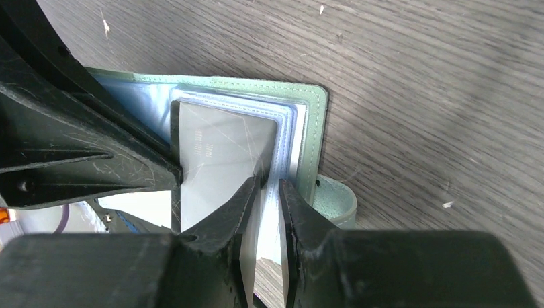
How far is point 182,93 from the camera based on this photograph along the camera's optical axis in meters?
0.150

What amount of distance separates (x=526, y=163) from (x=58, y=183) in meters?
0.202

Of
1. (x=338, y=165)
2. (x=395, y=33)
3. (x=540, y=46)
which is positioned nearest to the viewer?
(x=540, y=46)

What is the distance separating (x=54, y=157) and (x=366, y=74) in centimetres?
14.7

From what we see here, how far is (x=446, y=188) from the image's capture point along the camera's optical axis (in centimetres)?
11.0

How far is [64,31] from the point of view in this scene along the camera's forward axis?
0.286 meters

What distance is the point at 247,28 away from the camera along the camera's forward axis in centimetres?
15.0

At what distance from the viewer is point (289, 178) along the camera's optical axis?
0.147m

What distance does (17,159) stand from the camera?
134 mm

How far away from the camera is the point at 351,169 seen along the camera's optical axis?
132mm

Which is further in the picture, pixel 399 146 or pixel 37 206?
pixel 37 206

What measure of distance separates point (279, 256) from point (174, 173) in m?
0.074

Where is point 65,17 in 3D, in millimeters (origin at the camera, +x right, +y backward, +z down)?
(-199, -278, -132)

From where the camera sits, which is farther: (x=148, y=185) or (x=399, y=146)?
(x=148, y=185)

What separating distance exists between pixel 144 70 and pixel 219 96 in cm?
10.2

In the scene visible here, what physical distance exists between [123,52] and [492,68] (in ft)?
0.779

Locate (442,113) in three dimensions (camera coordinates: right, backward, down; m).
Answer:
(0.063, -0.105, -0.015)

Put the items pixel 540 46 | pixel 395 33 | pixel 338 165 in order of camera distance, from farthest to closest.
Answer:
pixel 338 165
pixel 395 33
pixel 540 46

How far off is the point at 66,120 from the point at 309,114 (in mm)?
107

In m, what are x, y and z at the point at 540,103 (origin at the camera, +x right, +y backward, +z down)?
(0.083, -0.089, -0.016)

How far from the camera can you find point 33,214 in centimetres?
53.1

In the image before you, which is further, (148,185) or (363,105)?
(148,185)

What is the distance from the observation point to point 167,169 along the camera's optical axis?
14.9cm
